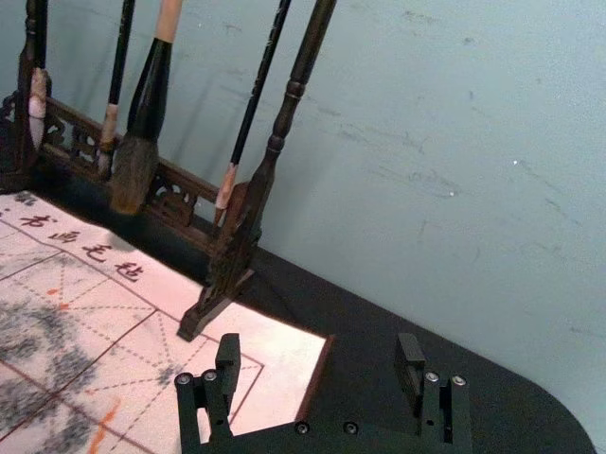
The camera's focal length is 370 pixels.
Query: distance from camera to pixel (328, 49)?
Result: The estimated depth of pixel (328, 49) from the camera is 14.3 inches.
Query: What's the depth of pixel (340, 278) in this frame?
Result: In this image, the depth of pixel (340, 278) is roughly 17.1 inches.
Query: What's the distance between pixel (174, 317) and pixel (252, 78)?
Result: In the real scene, pixel (174, 317) and pixel (252, 78) are separated by 10.0 inches, point to point.
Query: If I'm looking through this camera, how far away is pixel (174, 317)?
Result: From the look of it, pixel (174, 317) is 12.1 inches from the camera.
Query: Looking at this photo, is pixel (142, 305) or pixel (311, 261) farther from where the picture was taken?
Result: Ranking pixel (142, 305) and pixel (311, 261) by depth, the farther comes out as pixel (311, 261).
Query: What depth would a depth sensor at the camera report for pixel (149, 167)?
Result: Pixel (149, 167) appears at a camera distance of 11.6 inches.
